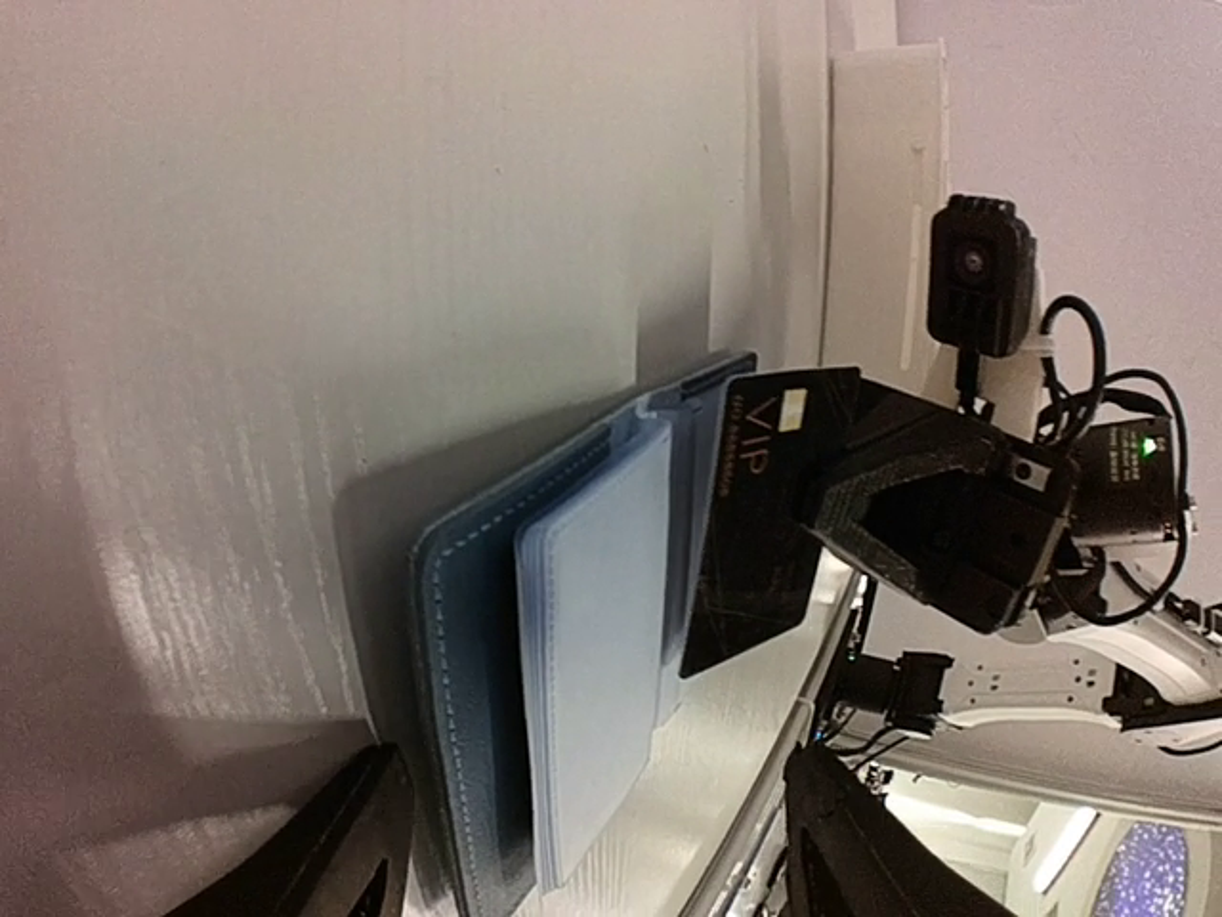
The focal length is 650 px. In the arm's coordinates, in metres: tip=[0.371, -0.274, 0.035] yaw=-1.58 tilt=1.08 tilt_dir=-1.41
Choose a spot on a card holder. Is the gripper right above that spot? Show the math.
Card holder: at (461, 564)
Spot straight below the gripper: (492, 743)
Offset right in the image ≈ -0.002 m
Offset up in the image ≈ 0.036 m
Image right, in the arm's axes = (cos(yaw), sin(yaw)) = (cos(-1.58), sin(-1.58)) = (-0.009, -1.000)
Image up, in the arm's axes = (-sin(yaw), cos(yaw)) = (1.000, -0.009)
Move = offset right × image right + offset up × image up = -0.002 × (-0.009, -1.000) + 0.036 × (1.000, -0.009) = (0.036, 0.002) m
New position = tip + move = (0.371, -0.274) + (0.036, 0.002) = (0.407, -0.272) m
Distance to move = √(0.036² + 0.002²) = 0.036 m
Lined up (within 0.02 m)? 0.036 ≥ 0.02, so no
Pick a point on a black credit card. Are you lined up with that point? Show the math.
Black credit card: at (787, 421)
Spot straight below the gripper: (492, 743)
Offset right in the image ≈ 0.097 m
Offset up in the image ≈ 0.037 m
Image right, in the arm's axes = (cos(yaw), sin(yaw)) = (cos(-1.58), sin(-1.58)) = (-0.009, -1.000)
Image up, in the arm's axes = (-sin(yaw), cos(yaw)) = (1.000, -0.009)
Move = offset right × image right + offset up × image up = 0.097 × (-0.009, -1.000) + 0.037 × (1.000, -0.009) = (0.036, -0.097) m
New position = tip + move = (0.371, -0.274) + (0.036, -0.097) = (0.407, -0.371) m
Distance to move = √(0.036² + (-0.097)²) = 0.103 m
Lined up (within 0.02 m)? 0.103 ≥ 0.02, so no
